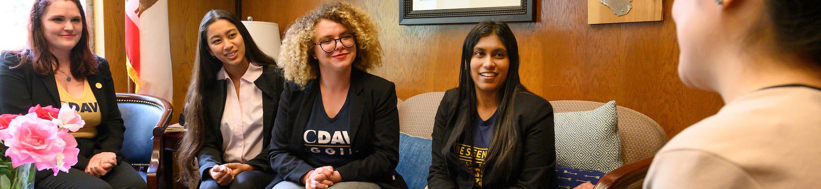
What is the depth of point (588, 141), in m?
2.193
